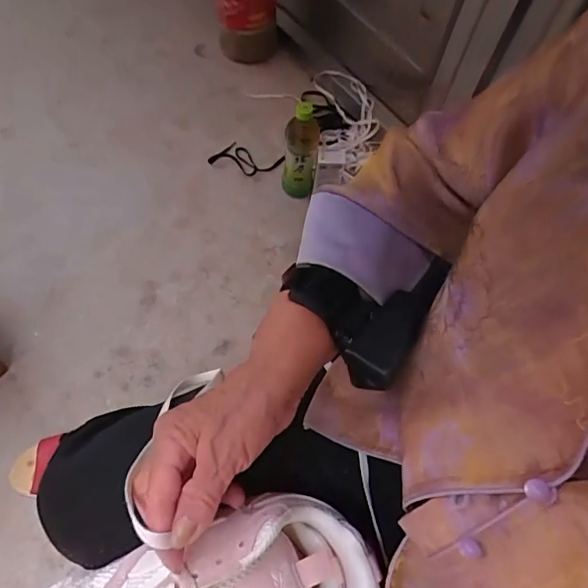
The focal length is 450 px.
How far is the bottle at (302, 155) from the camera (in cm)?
99.7
